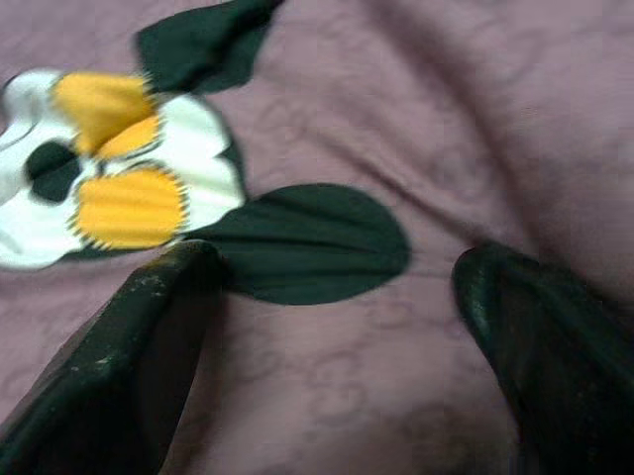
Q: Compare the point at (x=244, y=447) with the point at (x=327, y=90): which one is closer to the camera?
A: the point at (x=244, y=447)
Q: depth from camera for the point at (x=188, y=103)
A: 0.126 meters
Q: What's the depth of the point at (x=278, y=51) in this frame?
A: 0.125 meters
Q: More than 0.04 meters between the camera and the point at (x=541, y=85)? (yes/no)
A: yes
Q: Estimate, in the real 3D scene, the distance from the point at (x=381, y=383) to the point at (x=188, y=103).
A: 0.099 meters
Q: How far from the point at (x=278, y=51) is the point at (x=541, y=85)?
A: 0.077 meters
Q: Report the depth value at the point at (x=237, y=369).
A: 0.095 meters
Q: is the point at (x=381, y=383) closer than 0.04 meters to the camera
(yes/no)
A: no
